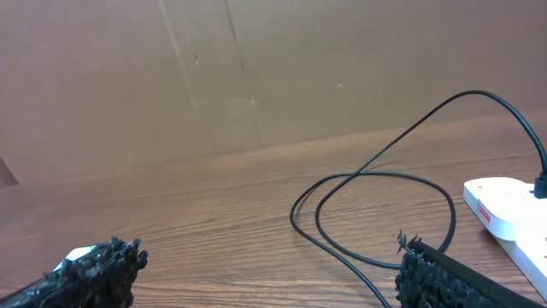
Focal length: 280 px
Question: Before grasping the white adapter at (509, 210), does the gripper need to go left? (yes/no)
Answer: no

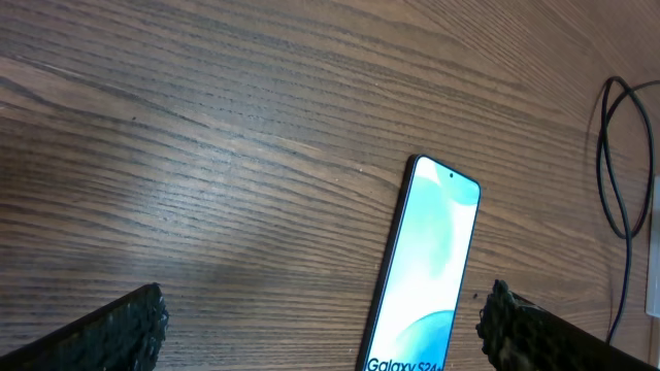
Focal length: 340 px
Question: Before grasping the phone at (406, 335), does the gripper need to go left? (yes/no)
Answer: no

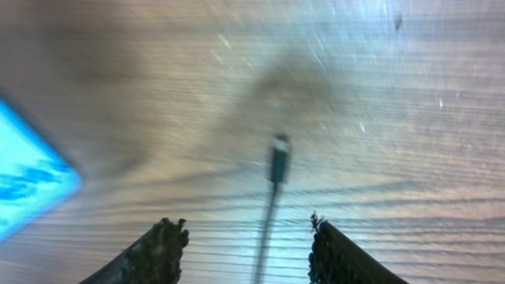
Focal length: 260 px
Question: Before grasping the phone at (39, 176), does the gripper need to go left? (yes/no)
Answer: yes

